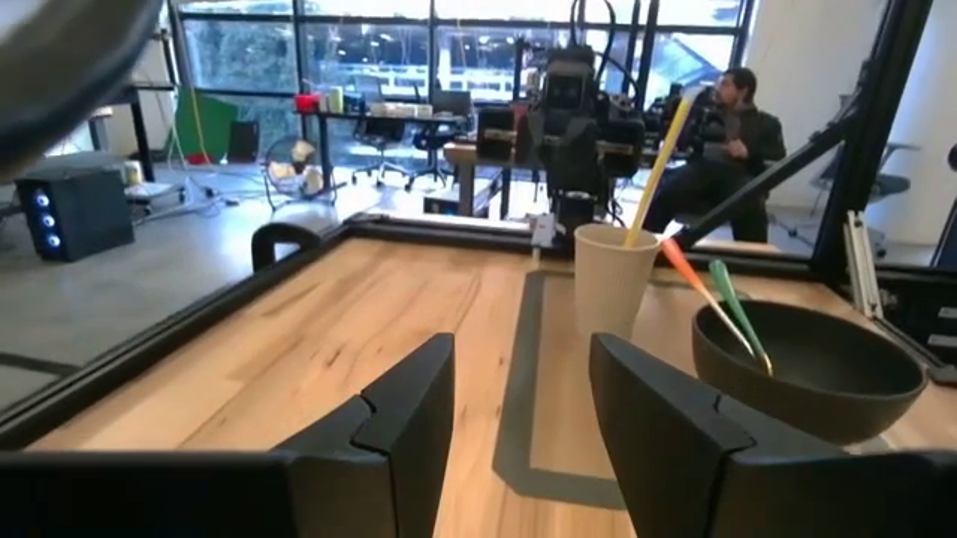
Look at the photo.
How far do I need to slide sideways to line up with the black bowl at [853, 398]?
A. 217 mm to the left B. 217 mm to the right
B.
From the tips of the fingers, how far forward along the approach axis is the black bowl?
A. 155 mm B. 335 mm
A.
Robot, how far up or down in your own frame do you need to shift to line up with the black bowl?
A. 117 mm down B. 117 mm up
A.
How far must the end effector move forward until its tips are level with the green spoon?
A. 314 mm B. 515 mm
A.
